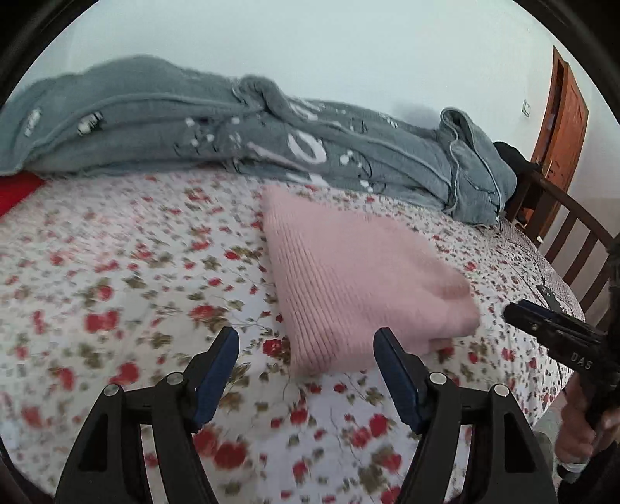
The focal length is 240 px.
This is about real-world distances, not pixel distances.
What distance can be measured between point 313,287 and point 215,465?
15.4 centimetres

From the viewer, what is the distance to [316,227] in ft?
0.891

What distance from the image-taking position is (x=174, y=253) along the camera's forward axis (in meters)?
0.252

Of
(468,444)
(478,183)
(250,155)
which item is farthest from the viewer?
(478,183)

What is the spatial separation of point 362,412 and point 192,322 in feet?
0.523

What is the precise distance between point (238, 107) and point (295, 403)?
557 mm

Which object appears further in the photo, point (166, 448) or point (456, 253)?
point (456, 253)

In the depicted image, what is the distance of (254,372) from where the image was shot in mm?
169

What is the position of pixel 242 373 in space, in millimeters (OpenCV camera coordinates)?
(-49, 80, 167)

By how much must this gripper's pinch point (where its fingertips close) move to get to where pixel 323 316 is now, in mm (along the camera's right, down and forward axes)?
(12, -2, 35)

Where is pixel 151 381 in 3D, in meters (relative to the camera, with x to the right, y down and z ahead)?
(-0.116, 0.084, 0.138)

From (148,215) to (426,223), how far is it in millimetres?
569

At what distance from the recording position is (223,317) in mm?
201

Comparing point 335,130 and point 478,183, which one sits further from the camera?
point 478,183

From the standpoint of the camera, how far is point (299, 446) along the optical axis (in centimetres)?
13.4

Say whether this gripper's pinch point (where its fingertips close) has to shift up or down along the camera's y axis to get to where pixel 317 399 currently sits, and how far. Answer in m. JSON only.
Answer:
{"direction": "down", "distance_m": 0.064}

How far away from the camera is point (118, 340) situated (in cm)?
15.0

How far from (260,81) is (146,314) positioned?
1.714 feet

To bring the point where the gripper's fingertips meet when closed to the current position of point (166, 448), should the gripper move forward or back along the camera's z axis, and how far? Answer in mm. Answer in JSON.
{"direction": "back", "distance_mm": 90}

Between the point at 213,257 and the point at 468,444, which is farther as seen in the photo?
the point at 213,257

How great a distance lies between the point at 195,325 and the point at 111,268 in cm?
13.3

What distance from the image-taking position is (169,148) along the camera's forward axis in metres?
0.400

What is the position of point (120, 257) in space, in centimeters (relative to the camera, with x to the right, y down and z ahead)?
(-21.9, -1.4, 21.9)

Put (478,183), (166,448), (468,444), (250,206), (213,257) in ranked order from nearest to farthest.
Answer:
(166,448), (468,444), (213,257), (250,206), (478,183)

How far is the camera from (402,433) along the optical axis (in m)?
0.148

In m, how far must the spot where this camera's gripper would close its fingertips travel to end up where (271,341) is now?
0.073

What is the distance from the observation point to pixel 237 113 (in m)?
0.432
